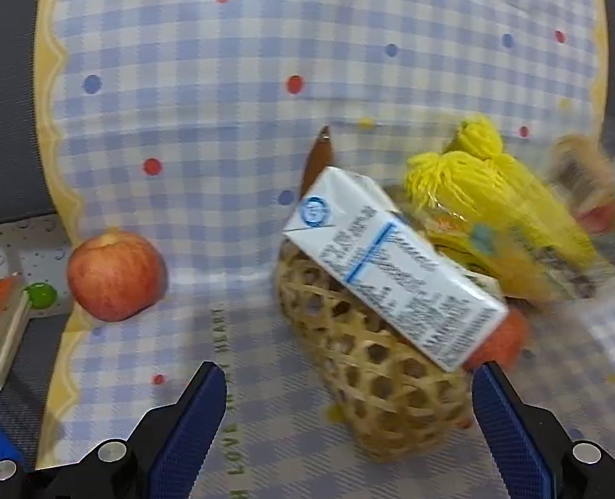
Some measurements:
Of the point at column 324, row 175 and the point at column 270, row 196, the more distant from the viewpoint is the point at column 270, row 196.
Relative to the camera, the point at column 299, row 197 sits at a depth of 13.9 in.
In this image, the depth of the point at column 433, row 379 is roughly 6.9 in.
The camera is separated from the point at column 350, row 468 by 8.0 in.
The distance from the camera to the point at column 344, row 366 is 8.1 in.
The range from the camera to the point at column 130, row 171 is 11.9 in.
